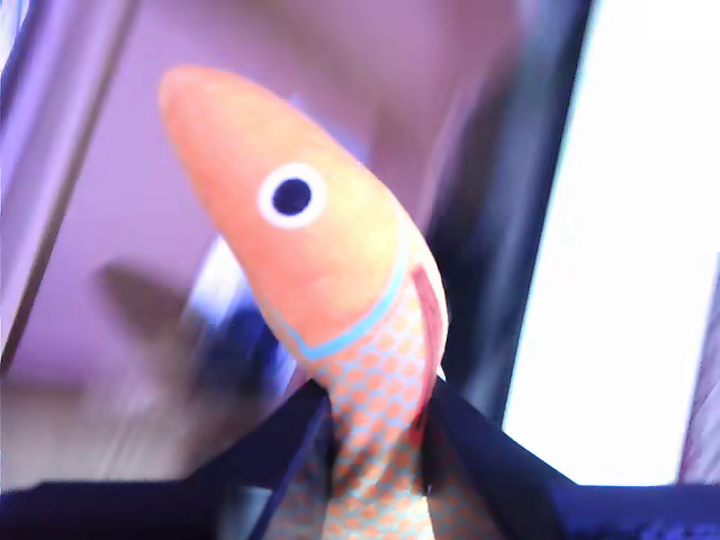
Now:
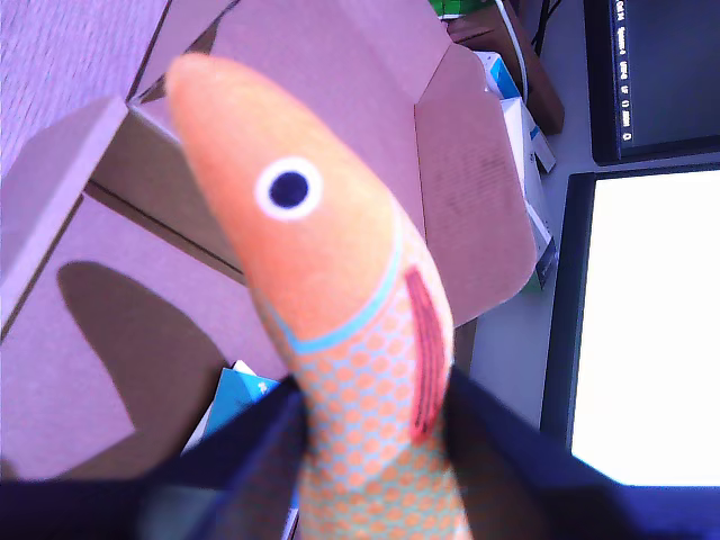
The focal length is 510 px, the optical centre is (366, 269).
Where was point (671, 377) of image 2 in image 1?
[658, 136]
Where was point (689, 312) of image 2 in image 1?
[682, 76]
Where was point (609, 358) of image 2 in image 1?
[606, 128]
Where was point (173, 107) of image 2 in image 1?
moved
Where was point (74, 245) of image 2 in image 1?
[142, 25]
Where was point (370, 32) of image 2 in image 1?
out of view
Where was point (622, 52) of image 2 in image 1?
out of view
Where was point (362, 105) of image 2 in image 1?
out of view
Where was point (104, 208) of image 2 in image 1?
out of view
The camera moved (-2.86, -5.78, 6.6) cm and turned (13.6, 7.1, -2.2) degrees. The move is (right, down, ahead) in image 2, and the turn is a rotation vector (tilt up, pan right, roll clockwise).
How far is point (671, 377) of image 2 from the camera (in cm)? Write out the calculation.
Match in image 1: (658, 136)
Lens distortion: small
With the camera's turn undone = (658, 136) rotated by (-13.6, -7.1, 2.2) degrees = (574, 273)
Parallax in y = 273 − 377 = -104 px
Pixels from centre = 273 − 269 = 4 px
Depth = (focal length × move down − pixels from centre × move ahead) ÷ parallax = (510 × (-5.78) − 4 × 6.6) ÷ (-104) = (-2947.8 − 26.4) ÷ (-104) = -2974.2 ÷ (-104) = 28.6 cm
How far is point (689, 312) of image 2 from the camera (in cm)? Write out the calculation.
Match in image 1: (682, 76)
Lens distortion: small
With the camera's turn undone = (682, 76) rotated by (-13.6, -7.1, 2.2) degrees = (591, 222)
Parallax in x = 591 − 689 = -98 px
Pixels from centre = 591 − 366 = 225 px
Depth = (focal length × move right − pixels from centre × move ahead) ÷ parallax = (510 × (-2.86) − 225 × 6.6) ÷ (-98) = (-1458.6 − 1485) ÷ (-98) = -2943.6 ÷ (-98) = 30.0 cm
